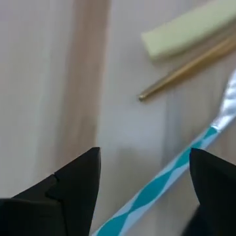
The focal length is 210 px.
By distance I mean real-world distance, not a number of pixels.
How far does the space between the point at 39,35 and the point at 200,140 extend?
13.6 cm

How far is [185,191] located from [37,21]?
0.522ft

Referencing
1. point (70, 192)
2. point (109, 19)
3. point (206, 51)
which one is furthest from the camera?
point (109, 19)

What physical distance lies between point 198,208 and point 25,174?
0.386ft

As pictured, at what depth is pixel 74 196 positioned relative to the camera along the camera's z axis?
6.8 centimetres

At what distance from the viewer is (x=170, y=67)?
13.2 cm

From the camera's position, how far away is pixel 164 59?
0.439 ft

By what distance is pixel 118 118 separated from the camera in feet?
0.454

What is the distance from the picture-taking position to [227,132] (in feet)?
0.396

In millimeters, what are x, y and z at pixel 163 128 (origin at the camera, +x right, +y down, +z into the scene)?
(28, 6, 130)

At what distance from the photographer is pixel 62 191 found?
0.207 ft

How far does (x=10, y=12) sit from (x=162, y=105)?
14.1 cm

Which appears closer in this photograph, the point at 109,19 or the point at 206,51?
the point at 206,51

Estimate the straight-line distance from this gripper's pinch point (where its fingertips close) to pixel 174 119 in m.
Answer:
0.034

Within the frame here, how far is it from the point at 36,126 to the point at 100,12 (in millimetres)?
93

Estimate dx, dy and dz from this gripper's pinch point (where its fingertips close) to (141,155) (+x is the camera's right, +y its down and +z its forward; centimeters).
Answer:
(0.1, 0.3, 2.3)

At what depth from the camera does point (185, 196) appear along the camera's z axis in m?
0.123

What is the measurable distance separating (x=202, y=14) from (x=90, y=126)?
101 mm

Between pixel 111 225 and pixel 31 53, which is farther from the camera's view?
pixel 31 53

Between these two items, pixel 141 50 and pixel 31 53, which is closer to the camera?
pixel 141 50

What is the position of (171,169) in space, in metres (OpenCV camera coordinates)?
(0.032, 0.031, 0.125)

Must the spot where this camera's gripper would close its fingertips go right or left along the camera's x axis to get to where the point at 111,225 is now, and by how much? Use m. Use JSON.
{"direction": "left", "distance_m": 0.018}

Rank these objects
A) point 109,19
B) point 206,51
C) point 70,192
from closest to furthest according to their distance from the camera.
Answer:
point 70,192, point 206,51, point 109,19

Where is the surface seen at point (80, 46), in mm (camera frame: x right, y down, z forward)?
(-26, -51, 151)

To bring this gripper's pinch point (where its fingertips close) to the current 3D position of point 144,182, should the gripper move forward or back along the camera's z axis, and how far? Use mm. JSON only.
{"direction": "forward", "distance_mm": 21}

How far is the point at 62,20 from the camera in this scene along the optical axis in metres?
0.157

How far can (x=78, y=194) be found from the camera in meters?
0.072
